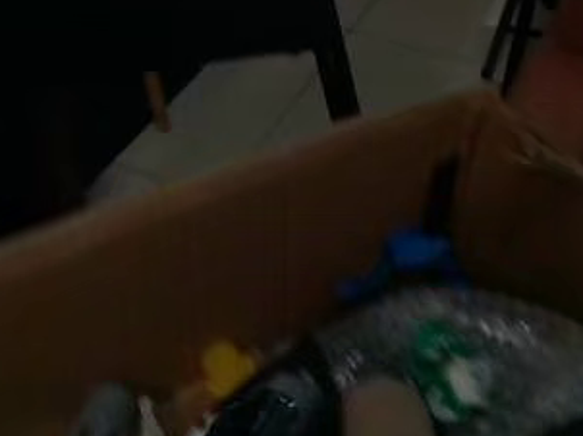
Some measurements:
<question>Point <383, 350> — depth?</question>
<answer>12.8in</answer>
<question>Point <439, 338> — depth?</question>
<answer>12.6in</answer>
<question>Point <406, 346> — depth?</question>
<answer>12.7in</answer>
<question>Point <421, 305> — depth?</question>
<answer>13.3in</answer>
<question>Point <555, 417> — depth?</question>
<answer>11.5in</answer>
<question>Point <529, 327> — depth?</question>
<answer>12.8in</answer>
